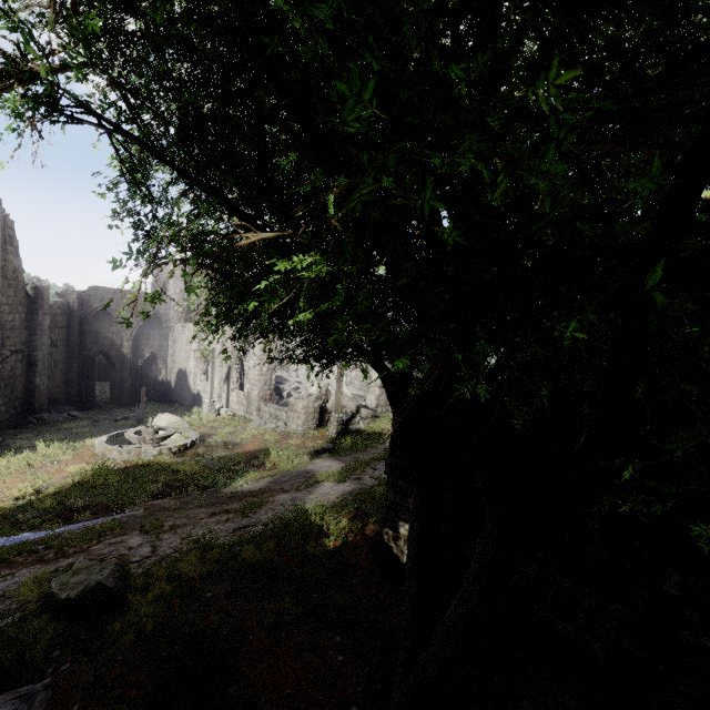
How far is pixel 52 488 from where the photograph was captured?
12.1 meters

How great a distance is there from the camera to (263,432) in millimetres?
19703

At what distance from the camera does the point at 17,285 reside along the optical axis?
20.9 m

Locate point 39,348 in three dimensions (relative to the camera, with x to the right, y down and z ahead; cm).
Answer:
(-2024, -39, 2277)

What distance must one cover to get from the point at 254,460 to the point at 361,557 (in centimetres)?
758

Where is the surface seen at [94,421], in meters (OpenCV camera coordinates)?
(-16.41, 4.16, 22.39)

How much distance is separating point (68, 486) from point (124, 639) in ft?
27.8

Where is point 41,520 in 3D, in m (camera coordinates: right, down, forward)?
(-8.98, 4.75, 10.17)

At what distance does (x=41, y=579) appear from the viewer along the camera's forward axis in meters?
7.67

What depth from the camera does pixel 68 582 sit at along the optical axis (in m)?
7.48

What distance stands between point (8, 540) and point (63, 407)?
803 inches

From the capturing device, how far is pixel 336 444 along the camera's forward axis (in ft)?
61.1

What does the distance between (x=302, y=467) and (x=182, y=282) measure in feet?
87.3

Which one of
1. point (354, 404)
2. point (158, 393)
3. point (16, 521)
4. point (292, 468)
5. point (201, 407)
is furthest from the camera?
point (158, 393)

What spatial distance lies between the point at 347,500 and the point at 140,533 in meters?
6.14

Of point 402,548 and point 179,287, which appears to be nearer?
point 402,548

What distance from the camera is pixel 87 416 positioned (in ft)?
79.0

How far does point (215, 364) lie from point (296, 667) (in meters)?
23.7

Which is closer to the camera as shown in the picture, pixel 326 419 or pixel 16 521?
pixel 16 521

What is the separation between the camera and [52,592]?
287 inches

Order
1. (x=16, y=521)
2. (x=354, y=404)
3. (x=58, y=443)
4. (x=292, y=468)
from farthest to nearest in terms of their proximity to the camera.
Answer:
(x=354, y=404), (x=58, y=443), (x=292, y=468), (x=16, y=521)

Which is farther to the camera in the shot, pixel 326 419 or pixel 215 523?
pixel 326 419

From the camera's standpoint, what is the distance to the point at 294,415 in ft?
67.7
